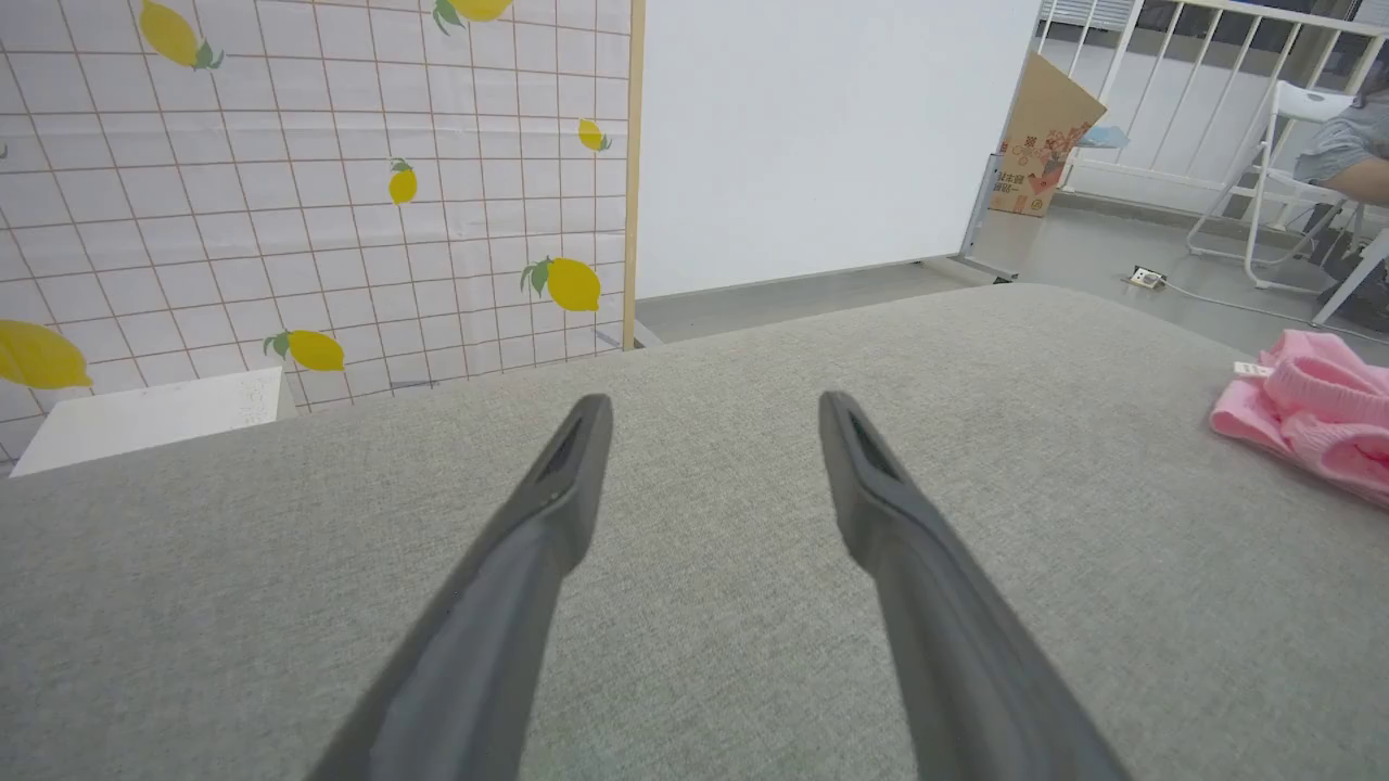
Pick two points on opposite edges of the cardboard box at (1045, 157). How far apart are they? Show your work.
Real size ~ 52.9 cm
Edges: (1029, 214), (1068, 77)
Size in pixels = sqrt((1068 - 1029)**2 + (214 - 77)**2) = 142 px
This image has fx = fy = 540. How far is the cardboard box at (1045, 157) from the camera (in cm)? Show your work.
Depth = focal length * real size / size in pixels = 540 * 52.9 / 142 = 201.2 cm
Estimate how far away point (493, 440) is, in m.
0.217
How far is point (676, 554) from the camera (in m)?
0.172
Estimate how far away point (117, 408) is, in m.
0.502
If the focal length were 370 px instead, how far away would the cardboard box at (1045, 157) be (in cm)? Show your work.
Depth = focal length * real size / size in pixels = 370 * 52.9 / 142 = 137.8 cm
